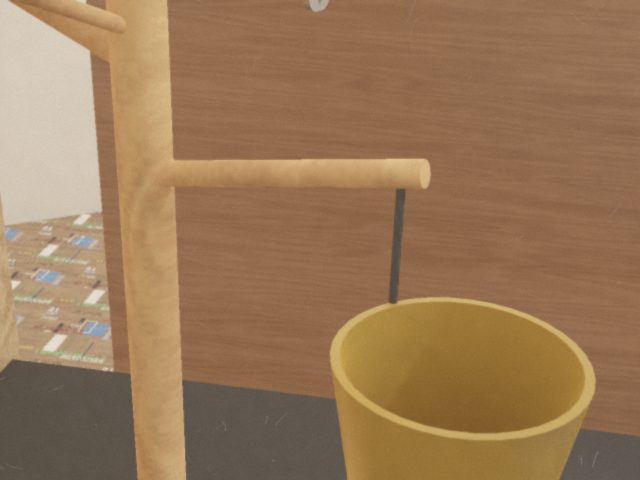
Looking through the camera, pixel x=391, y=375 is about 12.6 inches away.
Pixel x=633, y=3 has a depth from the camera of 27.0 inches.
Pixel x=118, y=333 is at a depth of 35.0 inches.
